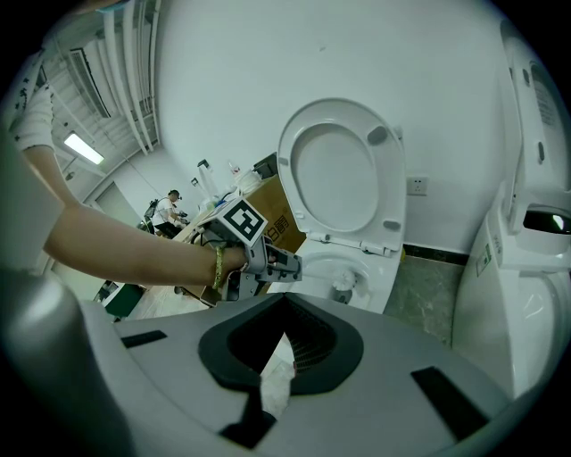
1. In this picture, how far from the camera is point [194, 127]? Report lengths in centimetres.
Depth: 107.9 centimetres.
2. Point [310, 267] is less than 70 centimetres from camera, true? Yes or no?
yes
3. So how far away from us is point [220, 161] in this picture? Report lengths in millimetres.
It's roughly 1192 millimetres from the lens.
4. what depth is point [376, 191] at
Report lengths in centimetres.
I'd say 26.3 centimetres.
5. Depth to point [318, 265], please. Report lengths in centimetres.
The camera is 53.5 centimetres from point [318, 265].
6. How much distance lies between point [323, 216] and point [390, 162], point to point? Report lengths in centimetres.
Estimated: 25.2 centimetres.
